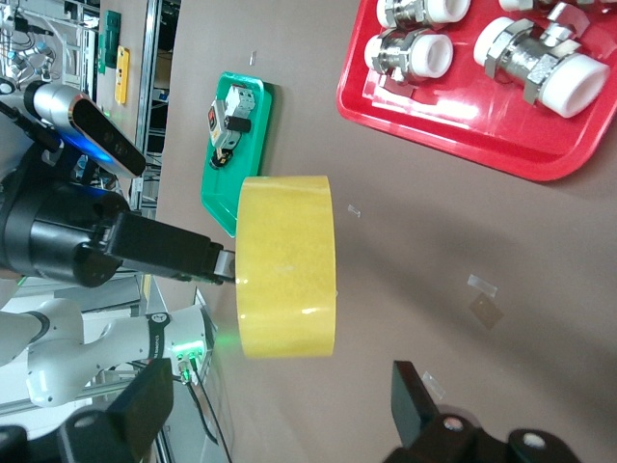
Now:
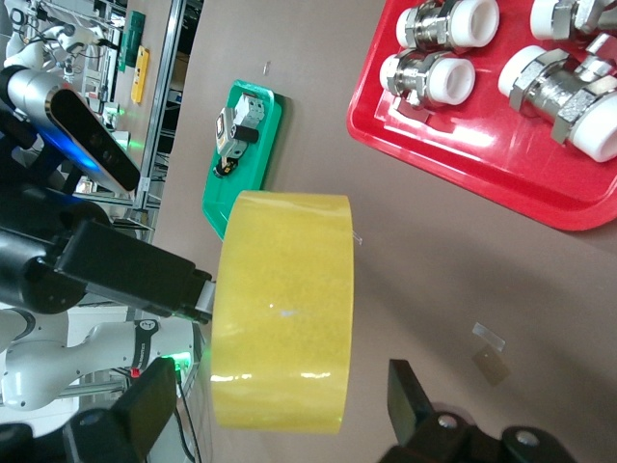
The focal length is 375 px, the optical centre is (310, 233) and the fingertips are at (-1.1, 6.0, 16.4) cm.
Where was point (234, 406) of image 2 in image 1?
[256, 340]
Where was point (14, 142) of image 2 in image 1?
[42, 146]
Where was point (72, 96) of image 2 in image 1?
[88, 104]
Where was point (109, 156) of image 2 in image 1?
[119, 149]
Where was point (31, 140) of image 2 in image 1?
[56, 144]
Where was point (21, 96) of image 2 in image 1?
[47, 108]
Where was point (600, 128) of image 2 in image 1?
[564, 87]
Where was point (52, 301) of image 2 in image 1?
[95, 277]
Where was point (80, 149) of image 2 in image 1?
[96, 146]
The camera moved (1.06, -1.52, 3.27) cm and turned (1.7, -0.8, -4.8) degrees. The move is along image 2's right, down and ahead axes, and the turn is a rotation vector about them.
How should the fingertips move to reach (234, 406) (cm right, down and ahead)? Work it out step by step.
Same point in image 1: (256, 340)
Lens distortion: small
With the camera's turn undone = (256, 340) rotated by (-1.7, 0.8, 4.8) degrees = (252, 347)
Disparity in y = 347 - 406 = -59 px
Pixels from centre = 347 - 233 = 114 px
Depth = (focal length * move down - pixels from centre * move ahead) / disparity = (375 * (-1.52) - 114 * 3.27) / (-59) = (-570 - 372.78) / (-59) = -942.78 / (-59) = 16.0 cm
Right of the camera = (x - centre x) * depth / focal length = (234 - 310) * 16.0 / 375 = -3.2 cm
Down from the camera = (y - centre y) * depth / focal length = (406 - 233) * 16.0 / 375 = 7.4 cm
From the fingertips = (right, down, depth) - fingertips = (-3.2, 7.4, 16.0) - (-1.1, 6.0, 16.4) = (-2.1, 1.4, -0.4) cm
Would closing now pinch that exact spot? maybe
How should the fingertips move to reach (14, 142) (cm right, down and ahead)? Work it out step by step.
Same point in image 1: (42, 146)
Lens distortion: small
With the camera's turn undone = (42, 146) rotated by (-1.7, 0.8, 4.8) degrees = (59, 137)
Disparity in x = 59 - 14 = 45 px
Pixels from centre = 59 - 310 = -251 px
Depth = (focal length * move right - pixels from centre * move ahead) / disparity = (375 * 1.06 - (-251) * 3.27) / 45 = (397.5 - (-820.77)) / 45 = 1218.27 / 45 = 27.1 cm
Right of the camera ≈ -21.7 cm
Down from the camera ≈ -6.7 cm
From the fingertips = (right, down, depth) - fingertips = (-21.7, -6.7, 27.1) - (-1.1, 6.0, 16.4) = (-20.6, -12.7, 10.7) cm
Would closing now pinch that exact spot? no
